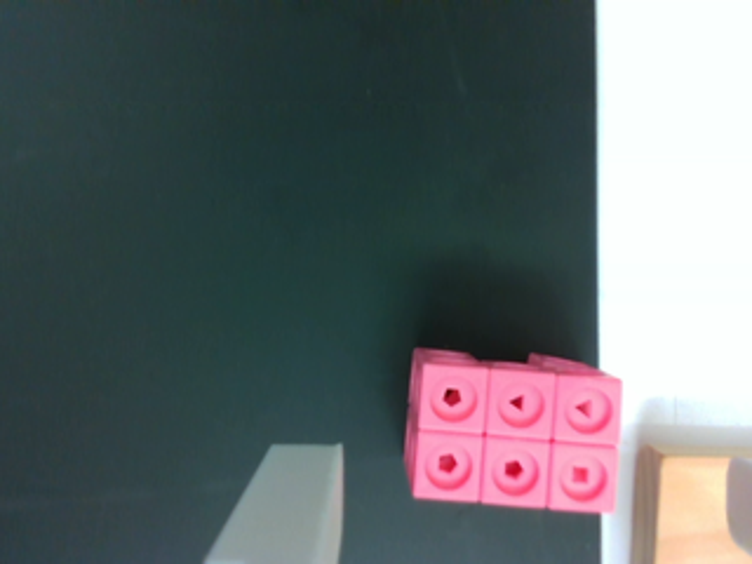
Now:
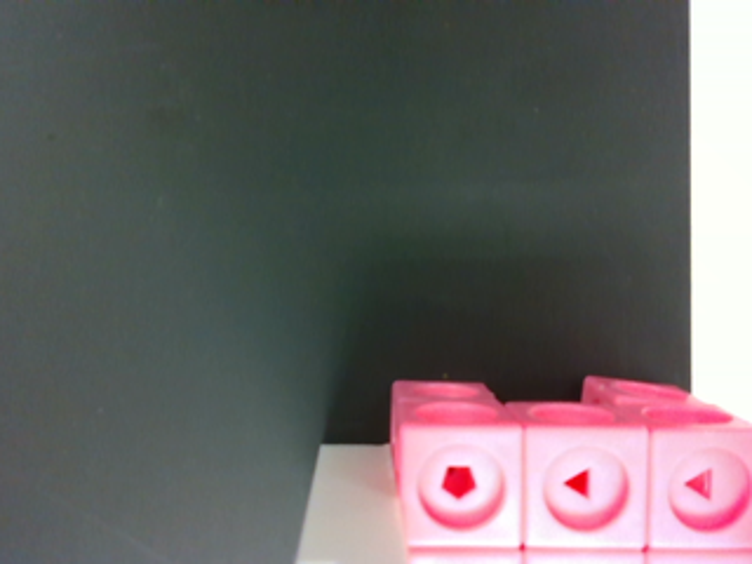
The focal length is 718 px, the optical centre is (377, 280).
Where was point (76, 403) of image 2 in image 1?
[224, 361]
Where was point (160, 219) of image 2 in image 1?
[276, 251]
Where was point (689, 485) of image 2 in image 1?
[577, 407]
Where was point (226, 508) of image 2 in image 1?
[314, 427]
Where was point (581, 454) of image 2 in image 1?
[519, 386]
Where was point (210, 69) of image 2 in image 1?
[306, 161]
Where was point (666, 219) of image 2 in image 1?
[583, 252]
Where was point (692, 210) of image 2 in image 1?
[600, 246]
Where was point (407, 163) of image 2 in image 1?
[425, 217]
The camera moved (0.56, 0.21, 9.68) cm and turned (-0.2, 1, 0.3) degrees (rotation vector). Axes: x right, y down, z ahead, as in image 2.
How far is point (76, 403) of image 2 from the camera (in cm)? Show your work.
Match in image 1: (224, 361)
Lens distortion: small
With the camera's turn undone = (224, 361) rotated by (0.2, -1, -0.3) degrees = (211, 360)
Shift in x = 211 − 76 = 135 px
Pixels from centre = 211 − 377 = -166 px
Depth = (focal length × move right − pixels from centre × move ahead) / shift = (718 × 0.56 − (-166) × 9.68) / 135 = (402.08 − (-1606.88)) / 135 = 2008.96 / 135 = 14.9 cm
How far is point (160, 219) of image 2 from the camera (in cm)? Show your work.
Match in image 1: (276, 251)
Lens distortion: small
With the camera's turn undone = (276, 251) rotated by (0.2, -1, -0.3) degrees = (263, 249)
Shift in x = 263 − 160 = 103 px
Pixels from centre = 263 − 377 = -114 px
Depth = (focal length × move right − pixels from centre × move ahead) / shift = (718 × 0.56 − (-114) × 9.68) / 103 = (402.08 − (-1103.52)) / 103 = 1505.6 / 103 = 14.6 cm
